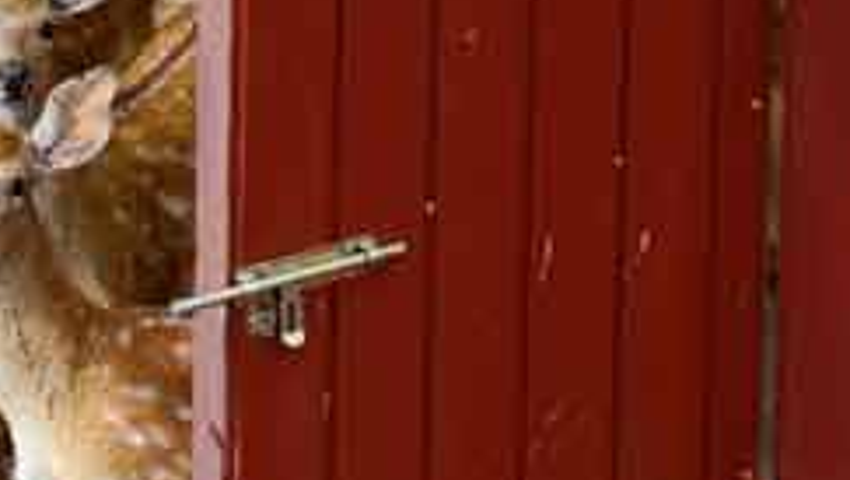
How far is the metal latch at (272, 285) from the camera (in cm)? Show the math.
Edges: (167, 315), (408, 250)
True size ≈ 39.1 cm
Size in the image = √((408 − 167)² + (315 − 250)²) = 250 px
Focal length ≈ 4510 px
Depth = focal length × true size / size in the image = 4510 × 39.1 / 250 = 705.4 cm
